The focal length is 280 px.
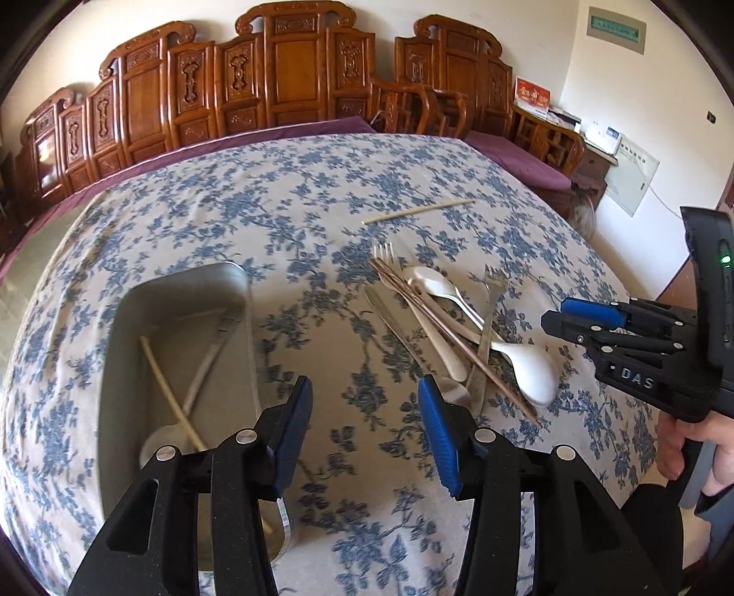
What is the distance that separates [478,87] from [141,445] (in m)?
1.74

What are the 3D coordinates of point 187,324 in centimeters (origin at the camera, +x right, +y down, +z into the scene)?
(-16.2, 1.2, 22.0)

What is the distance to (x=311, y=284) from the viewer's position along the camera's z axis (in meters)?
0.26

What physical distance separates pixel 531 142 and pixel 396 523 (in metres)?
1.62

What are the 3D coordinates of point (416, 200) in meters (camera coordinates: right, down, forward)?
(0.072, -0.161, 0.381)

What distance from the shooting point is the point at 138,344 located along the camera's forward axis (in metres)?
0.19

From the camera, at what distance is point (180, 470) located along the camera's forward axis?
0.196ft

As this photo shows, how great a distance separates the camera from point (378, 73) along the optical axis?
95.4cm

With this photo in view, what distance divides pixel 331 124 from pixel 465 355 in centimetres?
111.8

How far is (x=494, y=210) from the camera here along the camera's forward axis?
1.305ft

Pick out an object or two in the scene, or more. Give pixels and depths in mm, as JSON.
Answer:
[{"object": "chopstick", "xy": [170, 394], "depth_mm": 173}, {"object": "cloth", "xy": [418, 211], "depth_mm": 364}, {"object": "grey tray", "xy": [193, 275], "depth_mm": 198}]

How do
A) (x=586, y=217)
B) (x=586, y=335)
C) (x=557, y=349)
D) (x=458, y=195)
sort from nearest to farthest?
(x=586, y=335)
(x=557, y=349)
(x=458, y=195)
(x=586, y=217)

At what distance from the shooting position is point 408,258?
300 millimetres

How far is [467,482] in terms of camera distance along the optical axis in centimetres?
6.3

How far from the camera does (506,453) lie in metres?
0.07

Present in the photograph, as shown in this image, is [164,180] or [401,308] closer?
[401,308]

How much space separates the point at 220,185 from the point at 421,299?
377 millimetres

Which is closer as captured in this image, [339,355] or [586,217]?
[339,355]
